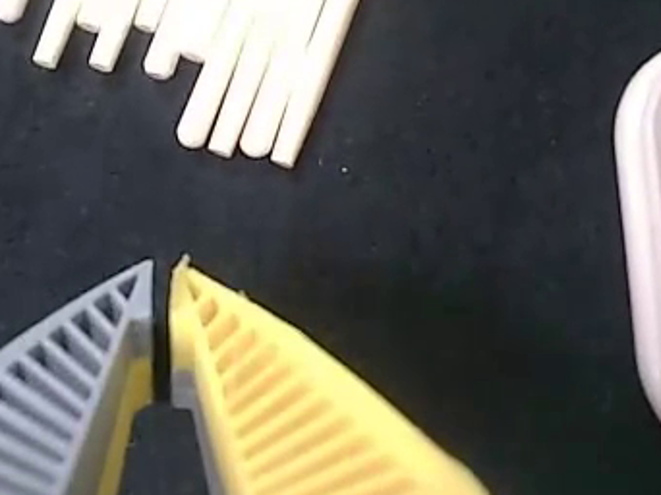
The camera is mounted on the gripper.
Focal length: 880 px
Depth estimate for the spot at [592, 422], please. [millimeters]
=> 151 millimeters.
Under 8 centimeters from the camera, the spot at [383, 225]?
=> No.
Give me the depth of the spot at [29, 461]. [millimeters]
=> 93 millimeters.
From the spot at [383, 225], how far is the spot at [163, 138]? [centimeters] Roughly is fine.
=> 4 centimeters.
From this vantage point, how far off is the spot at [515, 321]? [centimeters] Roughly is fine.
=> 15 centimeters.
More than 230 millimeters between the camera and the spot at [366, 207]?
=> No.
